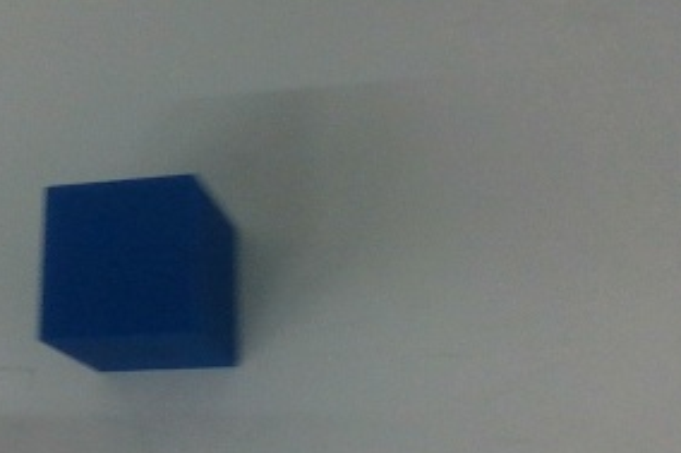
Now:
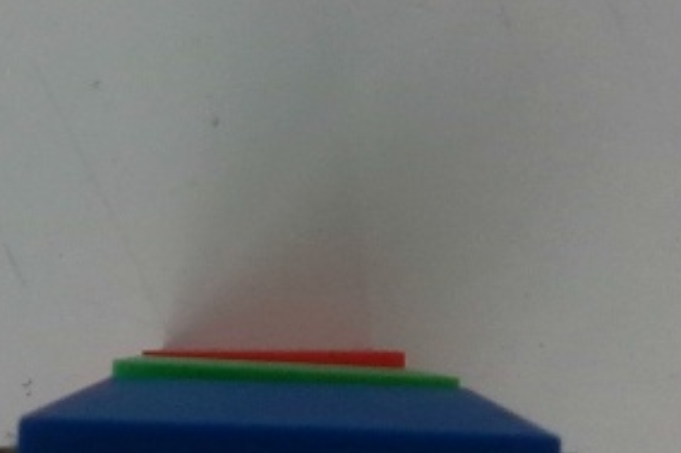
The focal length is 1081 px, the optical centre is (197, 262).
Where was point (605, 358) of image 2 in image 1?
out of view
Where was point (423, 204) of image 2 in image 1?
out of view
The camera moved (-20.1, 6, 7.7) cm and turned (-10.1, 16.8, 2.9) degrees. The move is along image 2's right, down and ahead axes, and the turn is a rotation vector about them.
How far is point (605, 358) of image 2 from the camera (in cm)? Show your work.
Match in image 1: out of view, so can't triangulate
Depth: about 25.5 cm
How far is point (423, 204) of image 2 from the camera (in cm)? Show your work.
Match in image 1: out of view, so can't triangulate
Depth: about 25.9 cm
